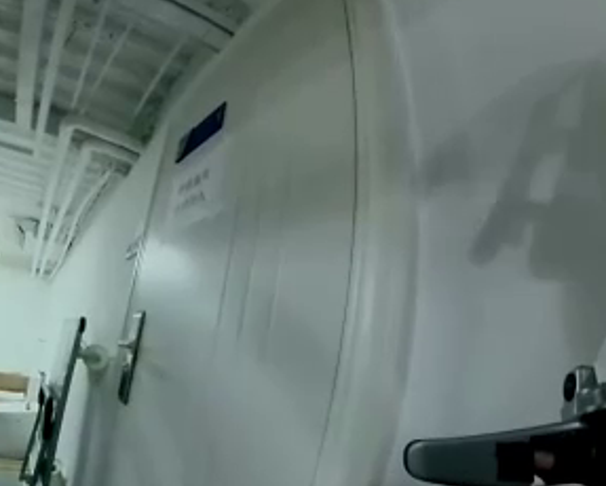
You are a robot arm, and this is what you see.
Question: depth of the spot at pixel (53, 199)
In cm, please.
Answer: 242.4 centimeters

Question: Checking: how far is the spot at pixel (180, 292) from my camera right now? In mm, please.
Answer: 842 millimeters

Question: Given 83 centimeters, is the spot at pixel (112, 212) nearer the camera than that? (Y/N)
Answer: N

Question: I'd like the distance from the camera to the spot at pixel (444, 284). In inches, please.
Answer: 16.5 inches

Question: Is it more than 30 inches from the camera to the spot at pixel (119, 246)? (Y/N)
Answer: Y

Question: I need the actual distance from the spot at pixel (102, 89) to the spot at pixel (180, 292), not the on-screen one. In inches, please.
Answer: 64.7 inches

